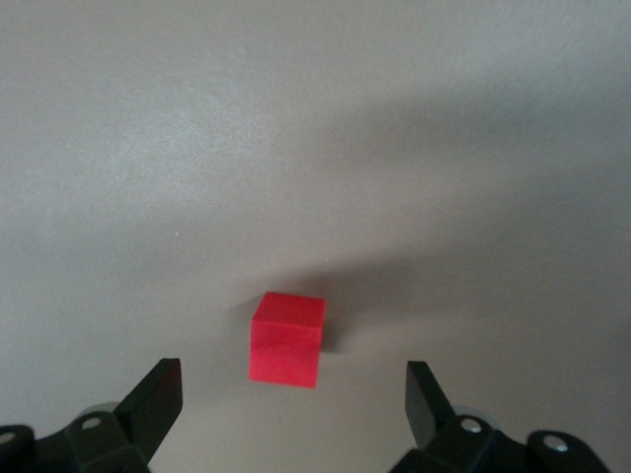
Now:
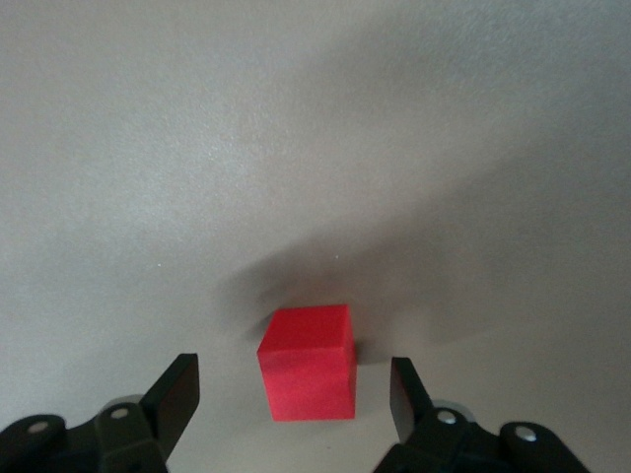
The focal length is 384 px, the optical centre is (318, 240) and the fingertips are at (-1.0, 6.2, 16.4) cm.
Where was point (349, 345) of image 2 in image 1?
[322, 328]
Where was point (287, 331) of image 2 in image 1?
[274, 310]
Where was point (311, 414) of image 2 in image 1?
[283, 378]
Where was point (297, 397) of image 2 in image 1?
[274, 363]
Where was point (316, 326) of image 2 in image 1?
[299, 310]
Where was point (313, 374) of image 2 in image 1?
[291, 347]
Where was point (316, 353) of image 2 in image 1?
[296, 330]
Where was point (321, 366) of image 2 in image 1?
[299, 341]
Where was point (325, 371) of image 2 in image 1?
[302, 346]
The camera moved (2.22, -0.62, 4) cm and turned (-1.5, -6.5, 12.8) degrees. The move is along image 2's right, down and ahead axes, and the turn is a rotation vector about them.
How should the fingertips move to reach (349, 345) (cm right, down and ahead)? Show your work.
In image 1: (322, 328)
Lens distortion: small
Without the rotation = (322, 328) rotated by (1.5, 6.5, -12.8) degrees = (384, 310)
Parallax in x = 384 − 349 = 35 px
Pixels from centre = 384 − 318 = 66 px
Depth = (focal length × move right − pixels from centre × move ahead) / parallax = (384 × 2.22 − 66 × 4) / 35 = (852.48 − 264) / 35 = 588.48 / 35 = 16.8 cm
Right of the camera = (x − centre x) × depth / focal length = (349 − 318) × 16.8 / 384 = 1.4 cm
Down from the camera = (y − centre y) × depth / focal length = (345 − 240) × 16.8 / 384 = 4.6 cm
From the fingertips = (right, down, depth) − fingertips = (1.4, 4.6, 16.8) − (-1.0, 6.2, 16.4) = (2.4, -1.6, 0.4) cm
Would the fingertips close on that exact spot? maybe
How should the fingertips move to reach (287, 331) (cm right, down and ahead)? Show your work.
In image 1: (274, 310)
Lens distortion: small
Without the rotation = (274, 310) rotated by (1.5, 6.5, -12.8) degrees = (333, 303)
Parallax in x = 333 − 287 = 46 px
Pixels from centre = 333 − 318 = 15 px
Depth = (focal length × move right − pixels from centre × move ahead) / parallax = (384 × 2.22 − 15 × 4) / 46 = (852.48 − 60) / 46 = 792.48 / 46 = 17.2 cm
Right of the camera = (x − centre x) × depth / focal length = (287 − 318) × 17.2 / 384 = -1.4 cm
Down from the camera = (y − centre y) × depth / focal length = (331 − 240) × 17.2 / 384 = 4.1 cm
From the fingertips = (right, down, depth) − fingertips = (-1.4, 4.1, 17.2) − (-1.0, 6.2, 16.4) = (-0.4, -2.1, 0.8) cm
Would the fingertips close on that exact spot? no
